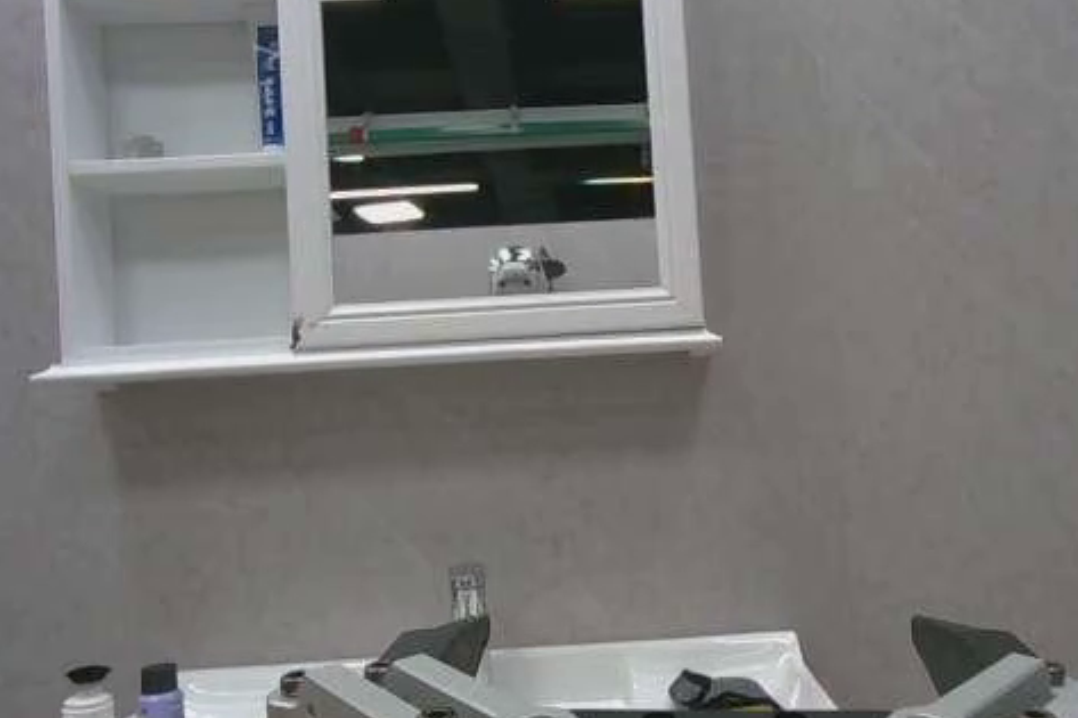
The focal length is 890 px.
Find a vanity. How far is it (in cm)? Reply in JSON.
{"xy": [368, 115], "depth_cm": 105.7}
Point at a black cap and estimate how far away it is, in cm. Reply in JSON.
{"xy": [160, 678], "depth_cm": 90.0}
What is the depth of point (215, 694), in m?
1.093
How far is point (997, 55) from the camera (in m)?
1.178
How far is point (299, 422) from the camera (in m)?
1.135
